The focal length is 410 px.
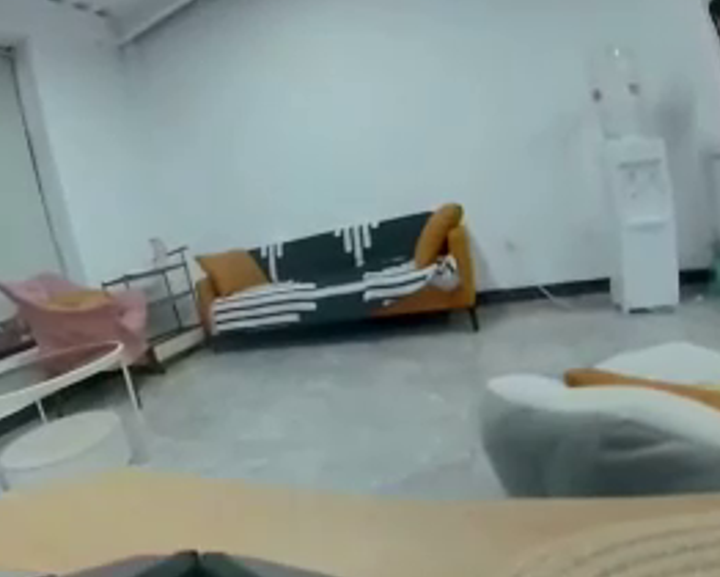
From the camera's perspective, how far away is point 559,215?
2.742 m

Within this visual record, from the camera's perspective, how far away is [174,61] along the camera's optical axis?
305.5 centimetres

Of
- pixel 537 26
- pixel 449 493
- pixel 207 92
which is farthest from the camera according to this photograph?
pixel 207 92

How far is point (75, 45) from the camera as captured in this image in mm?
2531

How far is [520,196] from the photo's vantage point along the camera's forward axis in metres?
2.774

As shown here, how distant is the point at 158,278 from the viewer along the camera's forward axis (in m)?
3.008

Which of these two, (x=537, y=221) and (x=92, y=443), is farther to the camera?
(x=537, y=221)

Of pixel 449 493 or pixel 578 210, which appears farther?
pixel 578 210

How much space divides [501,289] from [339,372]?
143.0 centimetres

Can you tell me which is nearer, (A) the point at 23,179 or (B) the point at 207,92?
(A) the point at 23,179

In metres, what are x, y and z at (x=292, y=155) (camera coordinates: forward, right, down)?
(3.043, -0.457, -0.992)

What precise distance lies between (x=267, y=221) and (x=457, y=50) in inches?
69.77

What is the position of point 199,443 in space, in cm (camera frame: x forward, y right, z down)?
(138.9, -57.6, 58.3)

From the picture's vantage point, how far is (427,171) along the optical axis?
9.444 feet

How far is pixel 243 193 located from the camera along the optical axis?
316.5 cm

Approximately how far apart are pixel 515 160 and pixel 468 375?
1603 mm

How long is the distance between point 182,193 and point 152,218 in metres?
0.335

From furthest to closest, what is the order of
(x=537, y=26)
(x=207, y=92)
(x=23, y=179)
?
(x=207, y=92)
(x=537, y=26)
(x=23, y=179)

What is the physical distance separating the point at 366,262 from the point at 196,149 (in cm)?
166.4

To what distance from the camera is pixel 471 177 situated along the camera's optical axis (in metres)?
2.822

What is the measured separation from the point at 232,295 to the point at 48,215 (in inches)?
58.32

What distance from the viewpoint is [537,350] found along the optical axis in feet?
6.364

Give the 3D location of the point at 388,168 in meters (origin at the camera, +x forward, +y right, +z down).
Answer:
(2.928, 0.215, -0.811)
